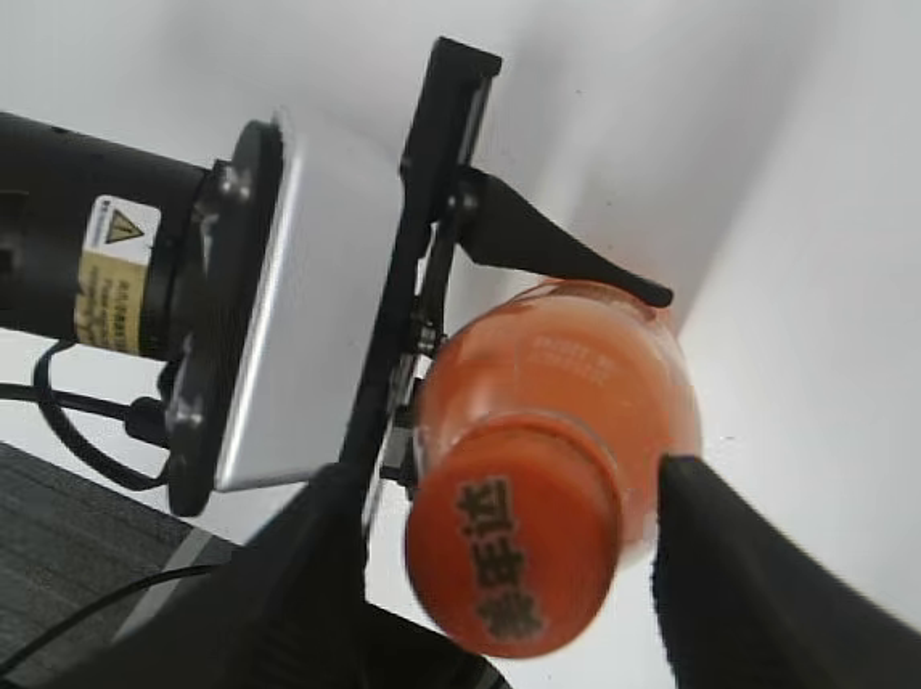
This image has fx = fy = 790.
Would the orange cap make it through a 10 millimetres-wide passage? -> No
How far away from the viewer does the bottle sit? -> About 135 millimetres
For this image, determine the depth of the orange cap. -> About 101 millimetres
